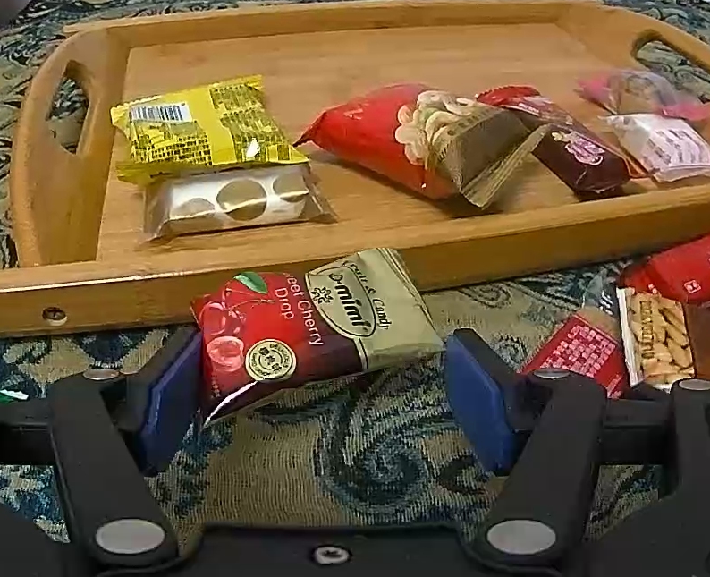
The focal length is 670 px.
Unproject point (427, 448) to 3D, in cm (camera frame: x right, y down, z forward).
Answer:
(2.1, 4.7, 19.0)

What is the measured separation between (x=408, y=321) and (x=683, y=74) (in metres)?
0.30

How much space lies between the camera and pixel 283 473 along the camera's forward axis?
185mm

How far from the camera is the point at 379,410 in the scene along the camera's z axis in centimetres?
20.0

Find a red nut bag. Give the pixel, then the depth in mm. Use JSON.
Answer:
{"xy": [421, 137], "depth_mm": 243}

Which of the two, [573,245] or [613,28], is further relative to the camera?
[613,28]

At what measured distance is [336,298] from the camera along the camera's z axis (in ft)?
0.54

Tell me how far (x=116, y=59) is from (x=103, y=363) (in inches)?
8.89

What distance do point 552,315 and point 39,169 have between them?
197 mm

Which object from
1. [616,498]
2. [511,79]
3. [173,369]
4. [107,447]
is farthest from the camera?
[511,79]

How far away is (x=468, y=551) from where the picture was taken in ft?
0.21

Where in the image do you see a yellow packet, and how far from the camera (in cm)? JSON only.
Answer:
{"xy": [200, 133], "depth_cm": 26.3}

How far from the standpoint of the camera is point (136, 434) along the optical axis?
9.9 centimetres

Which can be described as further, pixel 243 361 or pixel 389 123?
pixel 389 123

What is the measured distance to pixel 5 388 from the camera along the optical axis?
0.20 metres

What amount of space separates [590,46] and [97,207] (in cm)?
33.5

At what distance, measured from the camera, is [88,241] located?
23.6cm

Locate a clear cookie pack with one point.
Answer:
(233,204)

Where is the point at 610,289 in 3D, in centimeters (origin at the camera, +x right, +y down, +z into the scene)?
(9.7, 0.3, 24.3)

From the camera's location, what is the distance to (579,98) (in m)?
0.35

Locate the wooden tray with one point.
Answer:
(421, 257)
